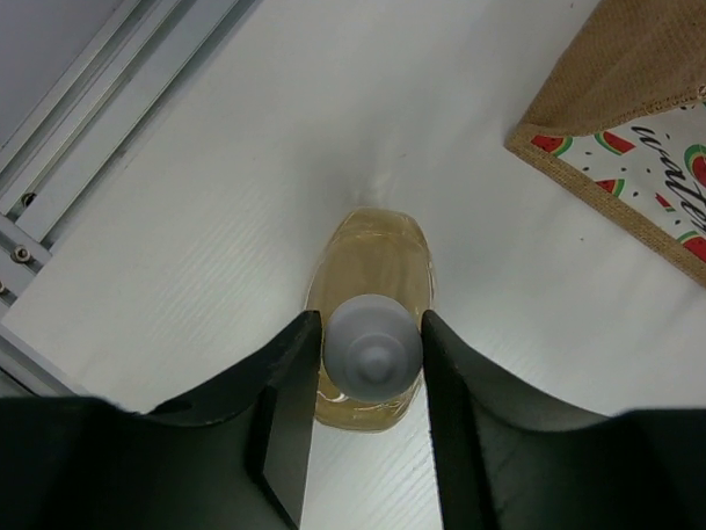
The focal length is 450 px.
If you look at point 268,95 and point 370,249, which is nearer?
point 370,249

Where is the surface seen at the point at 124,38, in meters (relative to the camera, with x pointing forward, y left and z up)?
(0.305, 0.154, 0.152)

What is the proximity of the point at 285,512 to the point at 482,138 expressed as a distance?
0.901 ft

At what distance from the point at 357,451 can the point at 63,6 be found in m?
0.36

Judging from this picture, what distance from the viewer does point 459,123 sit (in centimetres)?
30.4

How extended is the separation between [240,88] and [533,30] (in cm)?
20.1

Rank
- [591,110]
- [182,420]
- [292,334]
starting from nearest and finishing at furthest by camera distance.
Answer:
1. [182,420]
2. [292,334]
3. [591,110]

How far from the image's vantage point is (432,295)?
1.008 feet

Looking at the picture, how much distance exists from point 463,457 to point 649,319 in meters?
0.30

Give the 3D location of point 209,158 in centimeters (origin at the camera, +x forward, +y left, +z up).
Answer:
(30.5, 9.6, 7.2)

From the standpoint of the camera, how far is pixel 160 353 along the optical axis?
1.033 feet

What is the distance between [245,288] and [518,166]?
0.20 metres

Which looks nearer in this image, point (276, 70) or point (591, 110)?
point (591, 110)

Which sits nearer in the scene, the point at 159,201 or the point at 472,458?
the point at 472,458

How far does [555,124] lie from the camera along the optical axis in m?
0.26

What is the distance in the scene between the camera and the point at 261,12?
0.979 ft

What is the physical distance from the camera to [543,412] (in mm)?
70

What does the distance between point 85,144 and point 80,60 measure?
5.7cm

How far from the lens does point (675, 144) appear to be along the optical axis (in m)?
0.20

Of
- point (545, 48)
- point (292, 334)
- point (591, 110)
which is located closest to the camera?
point (292, 334)

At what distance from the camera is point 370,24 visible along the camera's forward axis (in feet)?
0.98

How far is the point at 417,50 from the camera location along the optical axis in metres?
0.30

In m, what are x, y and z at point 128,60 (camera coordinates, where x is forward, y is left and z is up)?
(0.305, 0.151, 0.137)
